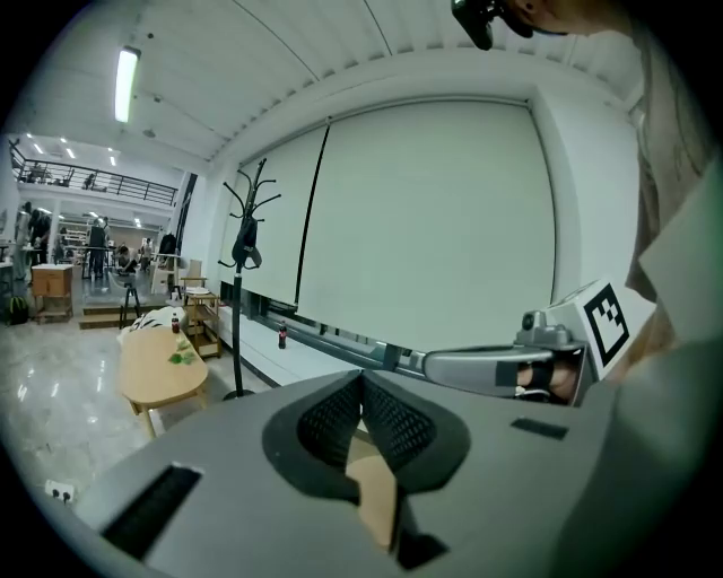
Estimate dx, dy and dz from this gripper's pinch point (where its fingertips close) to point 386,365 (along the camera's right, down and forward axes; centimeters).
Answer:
(17.2, 47.6, 99.5)

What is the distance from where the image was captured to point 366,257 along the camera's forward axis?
1.120 m

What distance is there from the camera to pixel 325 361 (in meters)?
1.260

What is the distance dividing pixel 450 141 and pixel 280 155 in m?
1.774

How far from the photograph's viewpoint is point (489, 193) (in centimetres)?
79.0

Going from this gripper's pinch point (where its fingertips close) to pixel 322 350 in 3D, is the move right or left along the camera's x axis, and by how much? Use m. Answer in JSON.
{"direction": "left", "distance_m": 0.340}

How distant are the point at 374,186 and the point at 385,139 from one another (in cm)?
44.0

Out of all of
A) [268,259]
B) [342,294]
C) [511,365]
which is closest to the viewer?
[511,365]

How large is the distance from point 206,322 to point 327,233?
217.1cm

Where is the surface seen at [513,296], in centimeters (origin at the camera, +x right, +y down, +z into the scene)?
(84.0, 4.4, 75.4)

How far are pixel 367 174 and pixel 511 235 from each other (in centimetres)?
102.9

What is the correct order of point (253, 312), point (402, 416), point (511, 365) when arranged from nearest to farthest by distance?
1. point (402, 416)
2. point (511, 365)
3. point (253, 312)

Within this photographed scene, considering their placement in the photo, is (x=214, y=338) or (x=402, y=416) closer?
(x=402, y=416)

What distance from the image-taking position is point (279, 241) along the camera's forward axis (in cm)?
149.0

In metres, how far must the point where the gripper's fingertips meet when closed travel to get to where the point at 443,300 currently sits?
0.932

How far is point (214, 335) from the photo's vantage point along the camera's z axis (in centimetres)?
164.1

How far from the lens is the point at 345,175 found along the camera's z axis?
1199mm

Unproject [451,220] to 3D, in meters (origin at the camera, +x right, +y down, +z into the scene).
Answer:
(0.532, -0.399, 0.894)

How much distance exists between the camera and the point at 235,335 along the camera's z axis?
38.01 inches

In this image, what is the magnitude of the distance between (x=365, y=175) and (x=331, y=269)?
747mm

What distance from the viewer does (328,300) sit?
1250 millimetres

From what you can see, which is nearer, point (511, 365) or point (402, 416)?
point (402, 416)

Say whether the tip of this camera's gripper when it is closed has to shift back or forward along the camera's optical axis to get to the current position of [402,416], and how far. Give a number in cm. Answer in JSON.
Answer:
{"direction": "back", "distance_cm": 4.3}

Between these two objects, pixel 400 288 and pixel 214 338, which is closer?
pixel 400 288

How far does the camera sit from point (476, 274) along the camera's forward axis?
0.842m

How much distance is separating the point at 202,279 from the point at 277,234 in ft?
4.199

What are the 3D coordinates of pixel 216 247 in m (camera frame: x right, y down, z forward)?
(-2.117, -0.597, 2.027)
